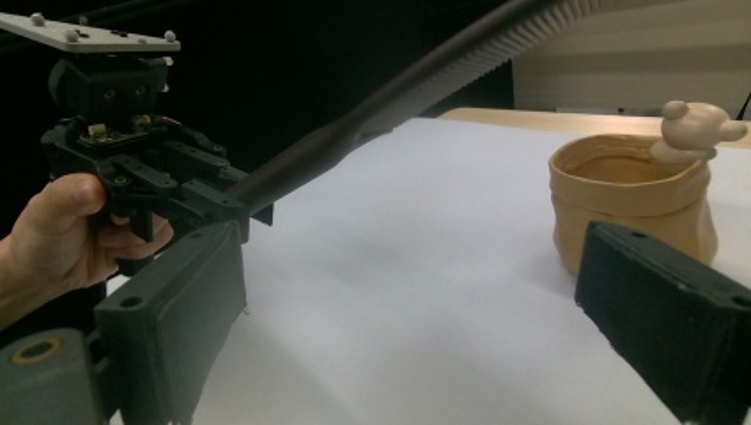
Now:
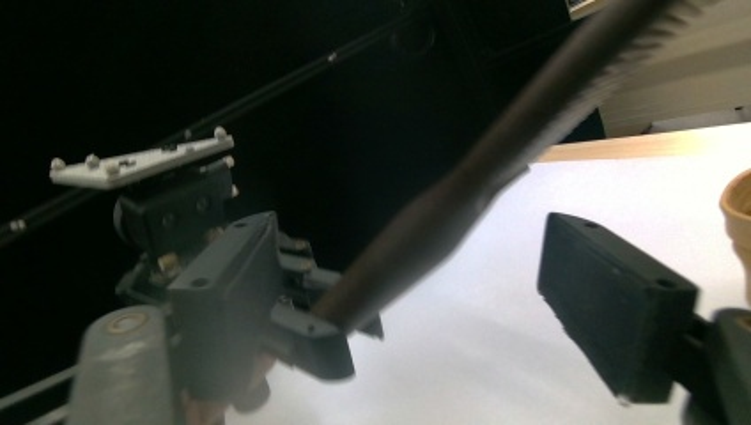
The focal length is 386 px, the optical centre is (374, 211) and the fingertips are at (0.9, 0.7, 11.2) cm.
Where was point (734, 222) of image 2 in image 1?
[555, 176]
